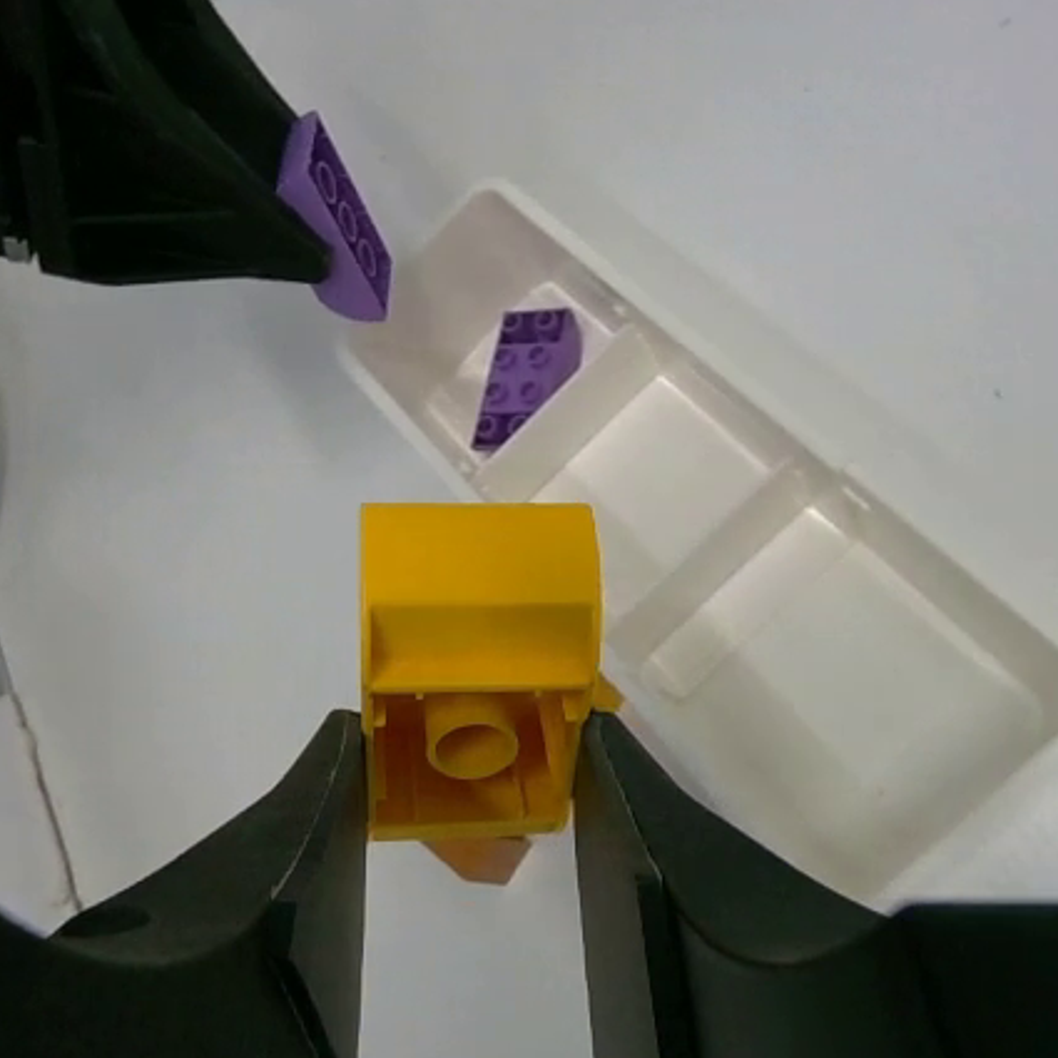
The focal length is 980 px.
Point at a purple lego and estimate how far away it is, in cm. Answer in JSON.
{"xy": [312, 182], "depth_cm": 30.2}
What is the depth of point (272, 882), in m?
0.084
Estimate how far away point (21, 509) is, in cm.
57.3
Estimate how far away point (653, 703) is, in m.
0.299
